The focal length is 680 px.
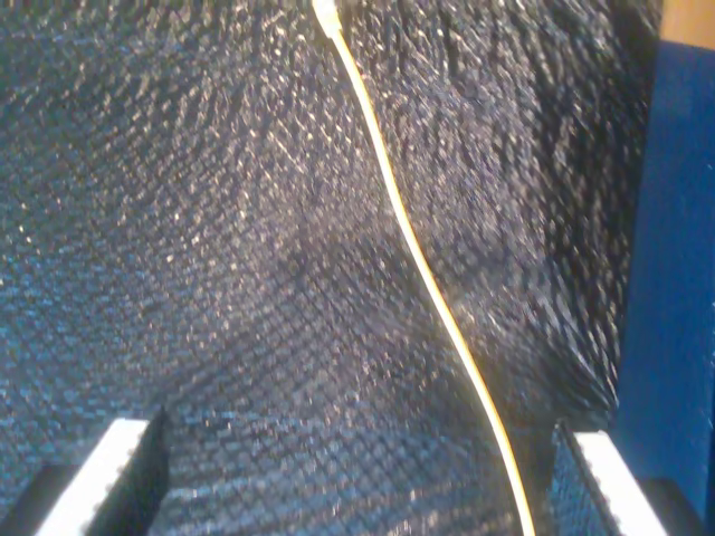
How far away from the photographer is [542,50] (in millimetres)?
437

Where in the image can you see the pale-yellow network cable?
[423, 268]

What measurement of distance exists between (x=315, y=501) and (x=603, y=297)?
0.700 feet

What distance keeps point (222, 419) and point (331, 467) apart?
69 millimetres

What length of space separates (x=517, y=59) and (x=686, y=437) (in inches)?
10.56

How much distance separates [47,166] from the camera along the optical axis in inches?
16.11

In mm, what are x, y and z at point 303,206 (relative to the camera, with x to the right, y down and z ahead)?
(-38, -36, 416)

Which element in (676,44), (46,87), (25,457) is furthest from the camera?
(676,44)

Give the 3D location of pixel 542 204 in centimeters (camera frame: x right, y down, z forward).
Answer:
(11.0, -3.7, 42.7)

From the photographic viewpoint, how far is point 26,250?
15.85 inches

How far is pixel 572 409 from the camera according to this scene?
1.354ft

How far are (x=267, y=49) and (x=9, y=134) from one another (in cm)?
16.3

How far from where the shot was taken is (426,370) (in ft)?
1.340

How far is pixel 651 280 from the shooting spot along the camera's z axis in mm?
465

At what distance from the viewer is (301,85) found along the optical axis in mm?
424

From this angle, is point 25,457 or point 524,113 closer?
point 25,457

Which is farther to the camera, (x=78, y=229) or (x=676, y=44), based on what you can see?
(x=676, y=44)

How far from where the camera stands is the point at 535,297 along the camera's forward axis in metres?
0.420
